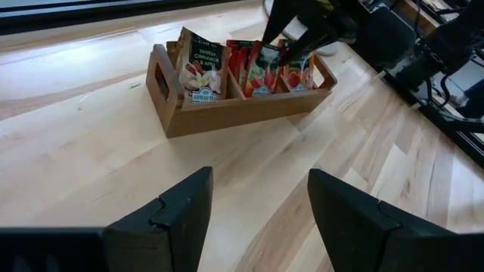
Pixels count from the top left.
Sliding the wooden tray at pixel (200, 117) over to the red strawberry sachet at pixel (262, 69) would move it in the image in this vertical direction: up.
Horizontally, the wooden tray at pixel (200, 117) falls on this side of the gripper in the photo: left
